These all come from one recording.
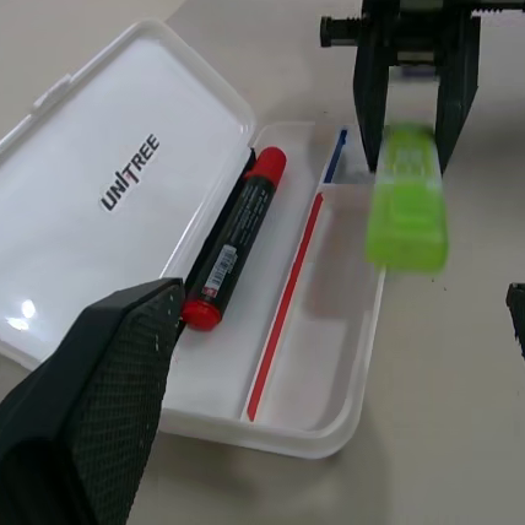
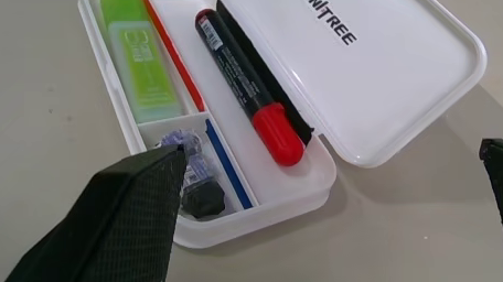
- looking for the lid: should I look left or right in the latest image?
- right
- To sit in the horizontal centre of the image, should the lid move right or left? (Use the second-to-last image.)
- right
